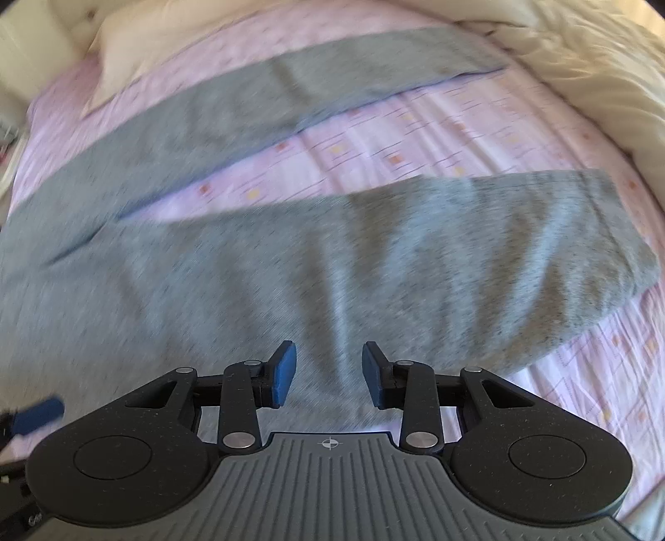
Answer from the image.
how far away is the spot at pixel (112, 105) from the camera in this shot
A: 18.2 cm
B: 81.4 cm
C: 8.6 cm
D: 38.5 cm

D

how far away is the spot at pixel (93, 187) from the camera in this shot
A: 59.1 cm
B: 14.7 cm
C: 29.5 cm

C

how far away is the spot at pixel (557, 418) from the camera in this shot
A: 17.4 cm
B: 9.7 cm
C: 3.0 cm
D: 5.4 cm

D

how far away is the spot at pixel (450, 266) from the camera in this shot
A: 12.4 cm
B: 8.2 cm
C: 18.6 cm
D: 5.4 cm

C

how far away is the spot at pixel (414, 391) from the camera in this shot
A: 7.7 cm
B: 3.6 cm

A

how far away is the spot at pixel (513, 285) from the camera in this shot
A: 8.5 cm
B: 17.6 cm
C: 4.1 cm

B

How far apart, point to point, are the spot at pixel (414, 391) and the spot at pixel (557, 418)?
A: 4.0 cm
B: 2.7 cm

A

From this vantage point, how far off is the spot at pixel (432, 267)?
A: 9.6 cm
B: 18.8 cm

B

